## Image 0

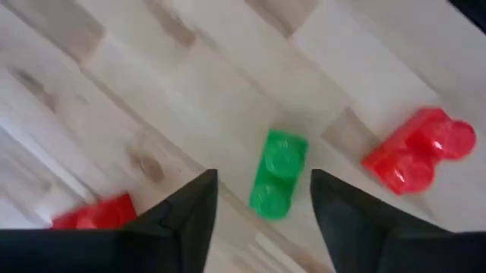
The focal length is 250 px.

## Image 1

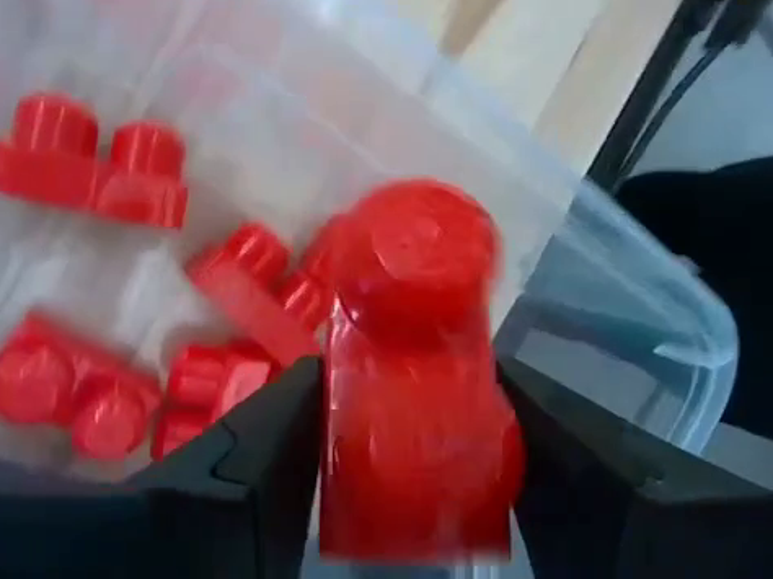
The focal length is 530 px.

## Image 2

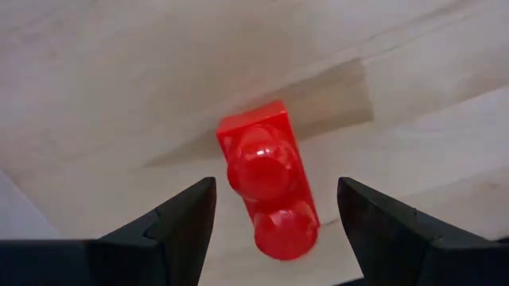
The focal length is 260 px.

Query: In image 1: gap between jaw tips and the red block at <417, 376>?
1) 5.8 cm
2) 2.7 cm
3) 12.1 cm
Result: 2)
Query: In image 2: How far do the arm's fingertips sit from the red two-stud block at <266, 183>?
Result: 2.1 cm.
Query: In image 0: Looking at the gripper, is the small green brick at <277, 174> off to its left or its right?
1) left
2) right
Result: 2)
